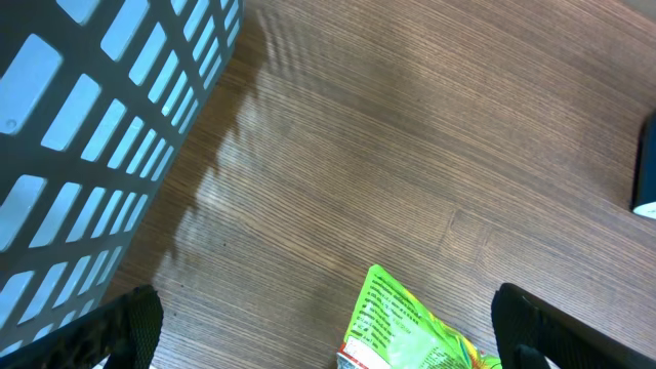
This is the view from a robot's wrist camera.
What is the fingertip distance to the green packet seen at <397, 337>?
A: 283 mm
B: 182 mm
B
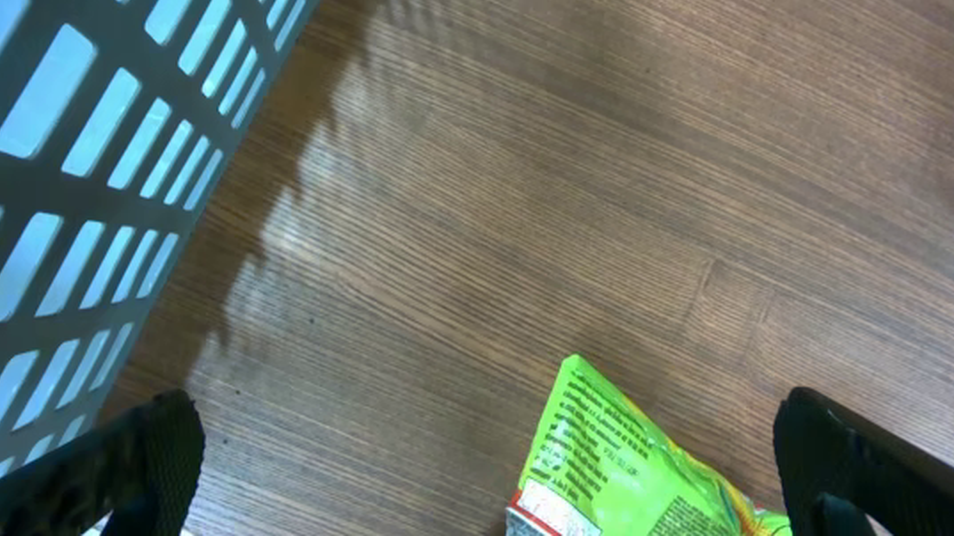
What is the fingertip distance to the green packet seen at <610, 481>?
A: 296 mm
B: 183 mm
B
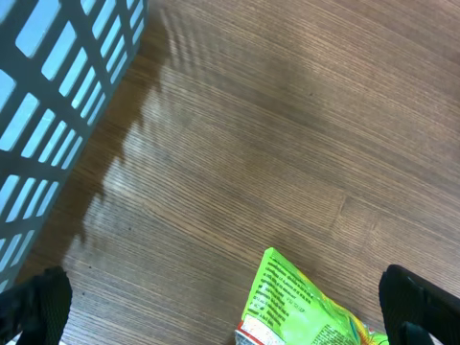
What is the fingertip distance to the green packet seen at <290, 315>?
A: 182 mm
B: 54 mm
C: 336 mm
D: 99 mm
A
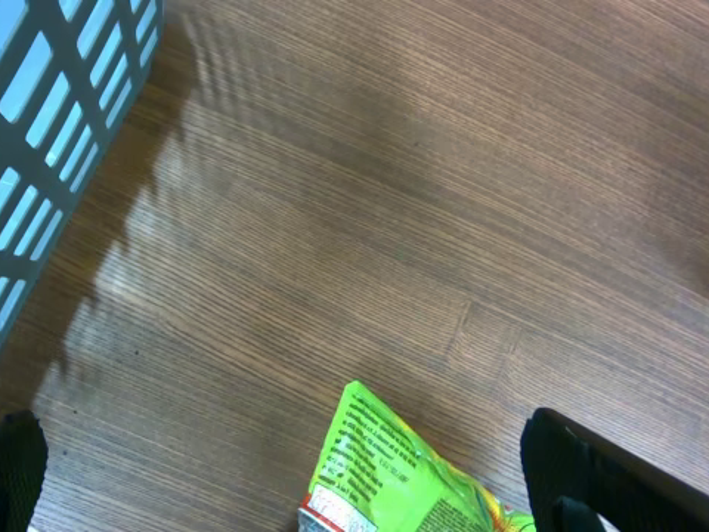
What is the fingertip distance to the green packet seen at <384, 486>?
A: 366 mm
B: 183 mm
B
